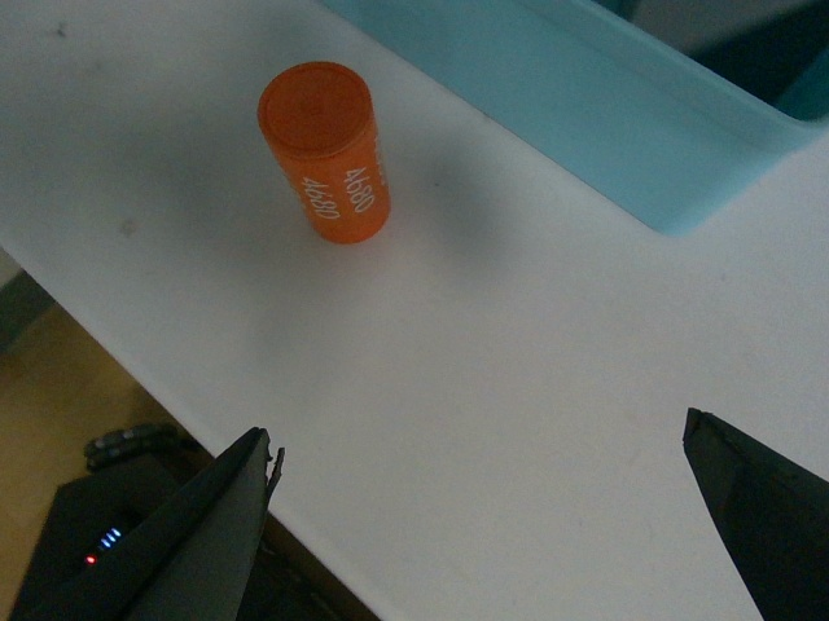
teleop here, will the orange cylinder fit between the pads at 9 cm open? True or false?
true
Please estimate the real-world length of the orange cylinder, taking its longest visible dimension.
~8.8 cm
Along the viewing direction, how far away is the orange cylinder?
~20.5 cm
